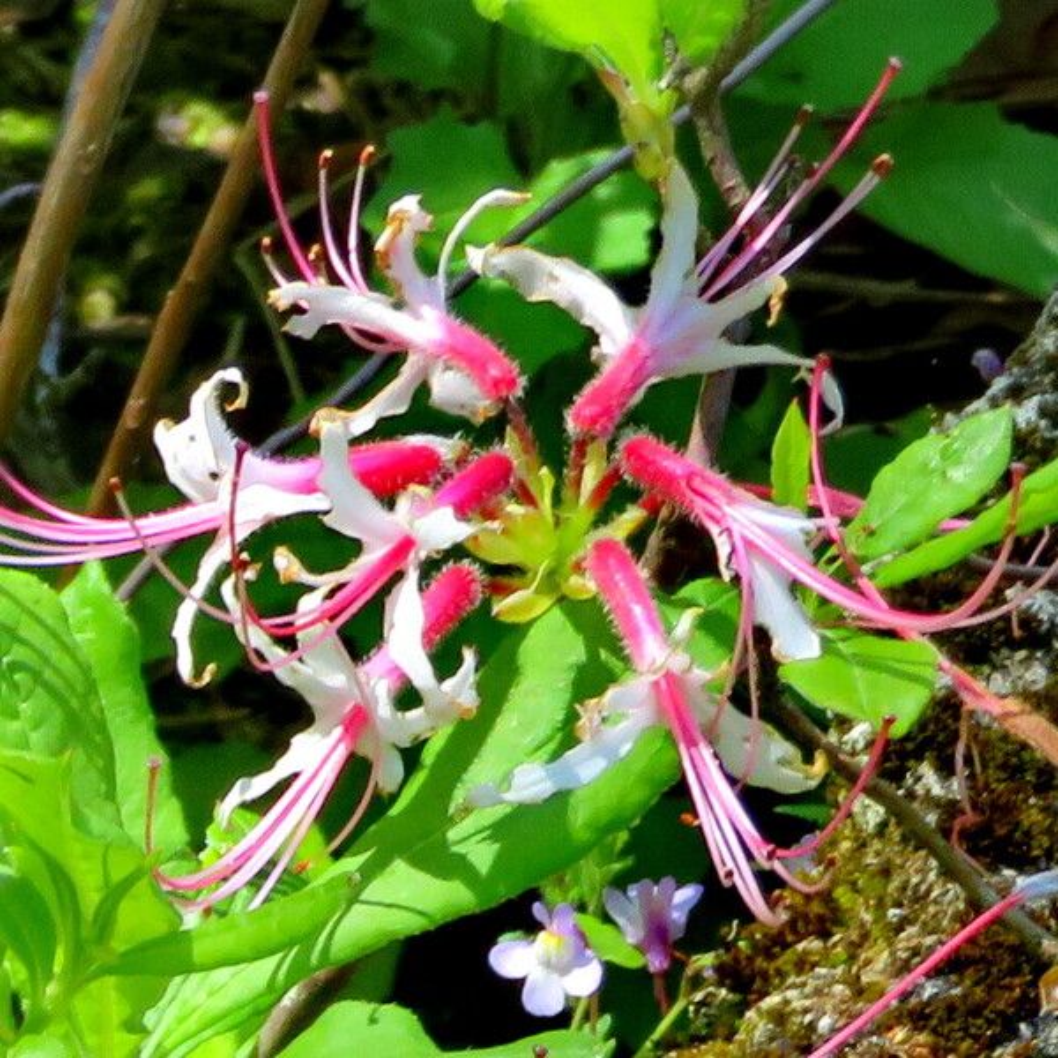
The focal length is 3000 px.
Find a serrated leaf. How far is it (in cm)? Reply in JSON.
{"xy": [124, 704], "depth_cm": 41.9}
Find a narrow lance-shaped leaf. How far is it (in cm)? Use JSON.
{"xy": [931, 484], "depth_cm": 39.9}
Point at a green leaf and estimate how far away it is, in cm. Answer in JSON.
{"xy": [436, 833], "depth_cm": 39.0}
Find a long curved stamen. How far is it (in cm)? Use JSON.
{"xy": [808, 182], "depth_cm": 39.9}
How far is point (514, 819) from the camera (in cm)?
38.6
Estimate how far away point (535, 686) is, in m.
0.395
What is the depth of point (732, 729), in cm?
38.2
